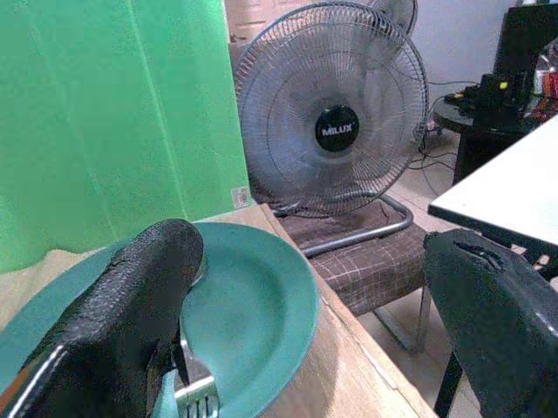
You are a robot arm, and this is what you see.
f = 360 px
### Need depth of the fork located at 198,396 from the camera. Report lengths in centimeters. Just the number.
20.2

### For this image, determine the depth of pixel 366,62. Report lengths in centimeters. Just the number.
67.0

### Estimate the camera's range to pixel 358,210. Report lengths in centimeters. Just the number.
84.6

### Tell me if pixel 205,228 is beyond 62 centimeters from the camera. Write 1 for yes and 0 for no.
0

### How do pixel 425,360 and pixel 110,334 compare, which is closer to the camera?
pixel 110,334

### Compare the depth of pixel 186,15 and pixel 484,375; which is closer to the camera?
pixel 484,375

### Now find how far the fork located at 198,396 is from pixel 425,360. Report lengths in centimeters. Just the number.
83.0

